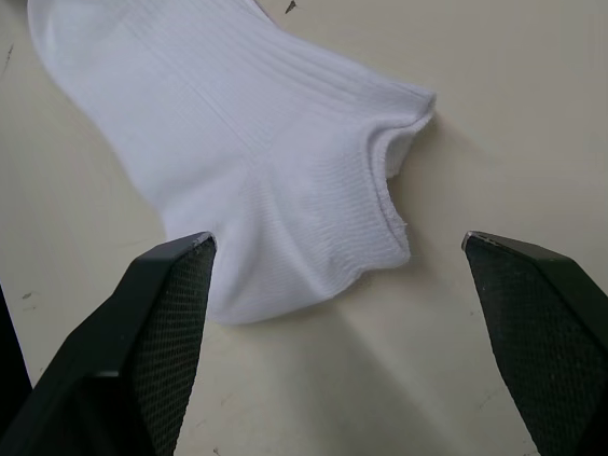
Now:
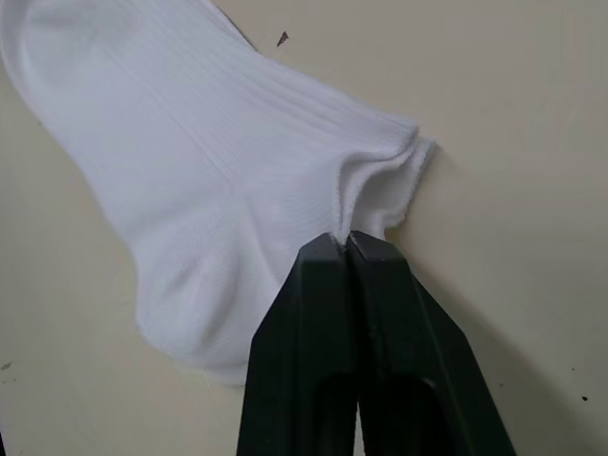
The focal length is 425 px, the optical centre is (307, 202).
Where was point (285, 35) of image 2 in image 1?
[293, 3]
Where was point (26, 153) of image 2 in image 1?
[46, 106]
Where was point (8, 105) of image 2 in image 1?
[29, 61]
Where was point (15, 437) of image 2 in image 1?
[36, 356]
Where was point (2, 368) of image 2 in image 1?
[23, 297]
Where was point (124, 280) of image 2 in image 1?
[138, 221]
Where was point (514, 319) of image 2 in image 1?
hidden
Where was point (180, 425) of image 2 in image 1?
hidden
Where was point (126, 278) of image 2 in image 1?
[140, 219]
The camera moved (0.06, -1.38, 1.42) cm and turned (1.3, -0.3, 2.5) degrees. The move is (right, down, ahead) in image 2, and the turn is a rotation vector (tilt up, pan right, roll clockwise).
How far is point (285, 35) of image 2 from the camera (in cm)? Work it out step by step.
Same point in image 1: (293, 3)
Lens distortion: small
Without the rotation = (293, 3) rotated by (-1.3, 0.3, -2.5) degrees = (287, 15)
Disparity in y = 15 - 35 = -20 px
Pixels from centre = 15 - 202 = -187 px
Depth = (focal length × move down - pixels from centre × move ahead) / disparity = (425 × (-1.38) - (-187) × 1.42) / (-20) = (-586.5 - (-265.54)) / (-20) = -320.96 / (-20) = 16.0 cm
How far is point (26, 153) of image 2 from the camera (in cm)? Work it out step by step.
Same point in image 1: (46, 106)
Lens distortion: small
Without the rotation = (46, 106) rotated by (-1.3, 0.3, -2.5) degrees = (47, 128)
Disparity in y = 128 - 153 = -25 px
Pixels from centre = 128 - 202 = -74 px
Depth = (focal length × move down - pixels from centre × move ahead) / disparity = (425 × (-1.38) - (-74) × 1.42) / (-25) = (-586.5 - (-105.08)) / (-25) = -481.42 / (-25) = 19.3 cm
